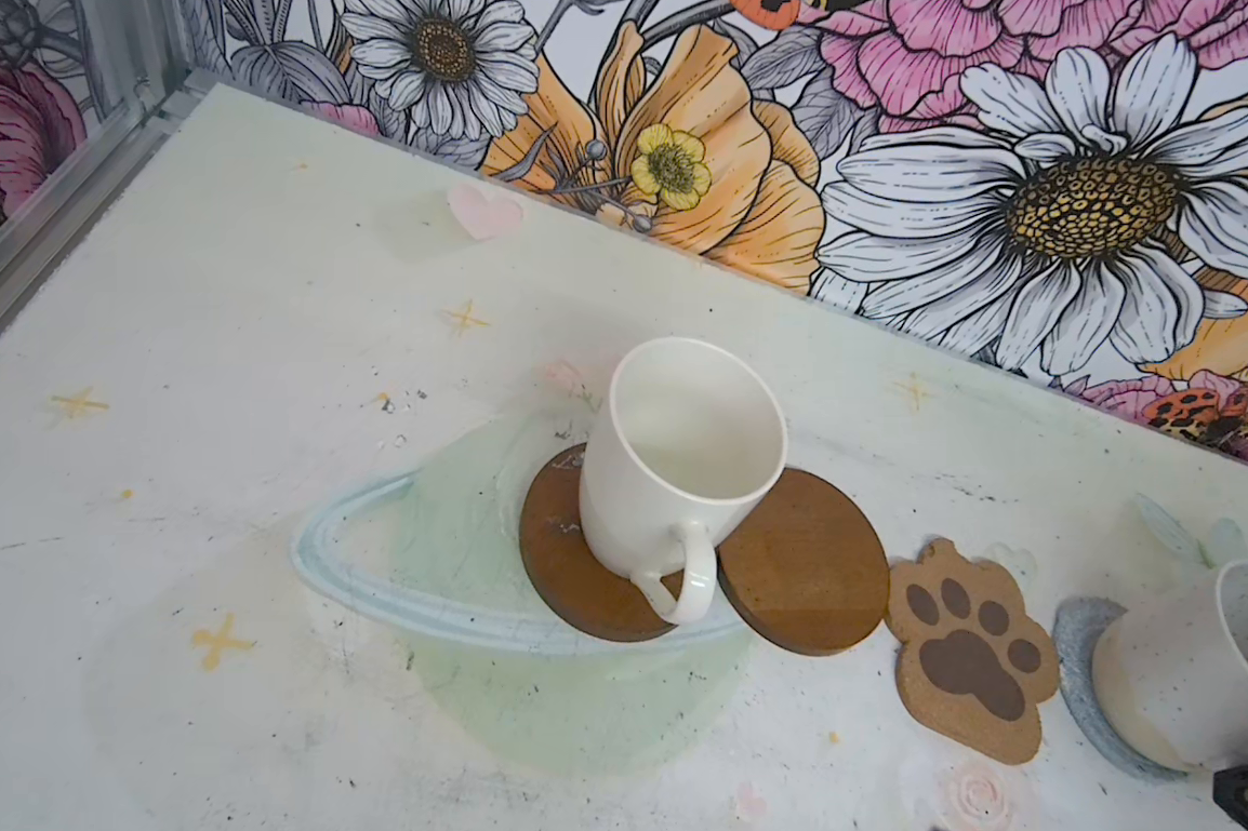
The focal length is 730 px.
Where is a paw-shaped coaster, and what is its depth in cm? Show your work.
Pixel: (976, 678)
Edges: (888, 609), (1055, 691)
Span in the image = √((1055 − 888)² + (691 − 609)²) = 186 px
Real span ≈ 11.3 cm
Distance = focal length × real span ÷ span in the image = 730 × 11.3 ÷ 186 = 44.3 cm
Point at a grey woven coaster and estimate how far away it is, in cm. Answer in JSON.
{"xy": [1084, 615], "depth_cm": 47.5}
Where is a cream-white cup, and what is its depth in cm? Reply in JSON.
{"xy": [1227, 669], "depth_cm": 36.3}
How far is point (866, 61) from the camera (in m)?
0.451
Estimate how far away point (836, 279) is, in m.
0.579
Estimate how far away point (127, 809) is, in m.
0.277
